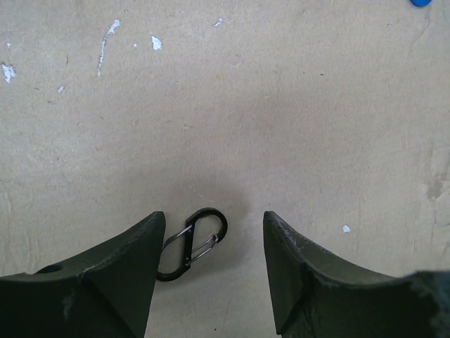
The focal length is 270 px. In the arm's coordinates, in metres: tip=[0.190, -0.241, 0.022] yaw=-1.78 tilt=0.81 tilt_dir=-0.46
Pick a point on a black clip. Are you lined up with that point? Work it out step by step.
Black clip: at (214, 239)
Spot straight below the gripper: (209, 213)
Gap right in the image: about 0.003 m
Gap up in the image: about -0.015 m
Image right, in the arm's axes = (cos(yaw), sin(yaw)) = (cos(-1.78), sin(-1.78)) = (-0.208, -0.978)
Image up, in the arm's axes = (-sin(yaw), cos(yaw)) = (0.978, -0.208)
Move = gap right * image right + gap up * image up = 0.003 * (-0.208, -0.978) + (-0.015) * (0.978, -0.208) = (-0.015, 0.000) m
New position = tip + move = (0.190, -0.241) + (-0.015, 0.000) = (0.175, -0.241) m
Distance to move = sqrt((-0.015)^2 + 0.000^2) = 0.015 m
Lined up (within 0.02 m)? 0.015 < 0.02, so yes
